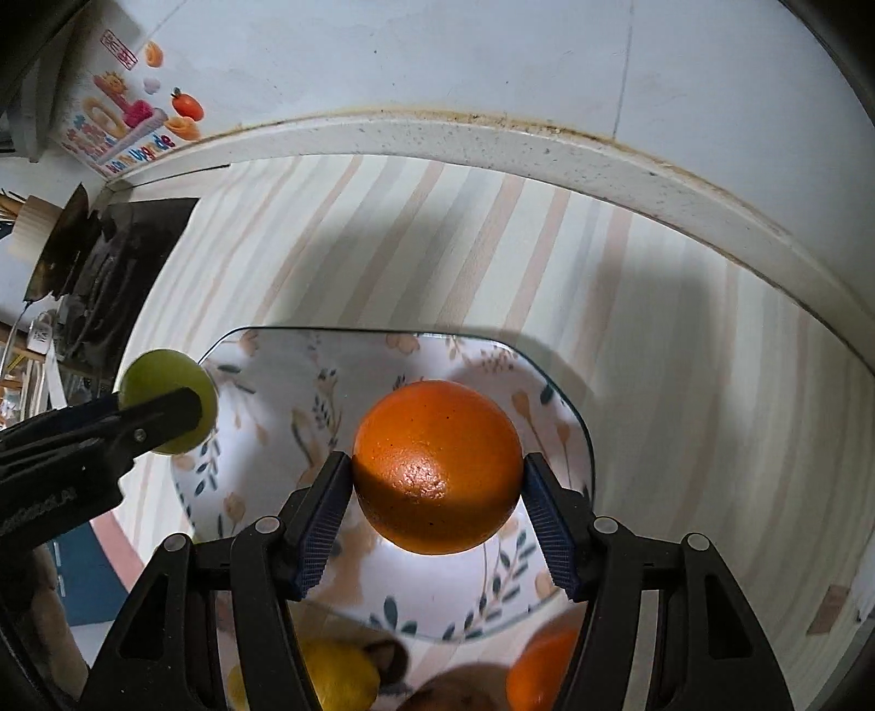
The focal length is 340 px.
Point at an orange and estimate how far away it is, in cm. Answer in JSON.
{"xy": [436, 453], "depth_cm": 9.6}
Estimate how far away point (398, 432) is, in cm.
10.1
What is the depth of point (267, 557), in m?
0.060
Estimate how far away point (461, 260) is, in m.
0.205
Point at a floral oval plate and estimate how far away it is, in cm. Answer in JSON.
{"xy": [296, 391], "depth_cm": 19.7}
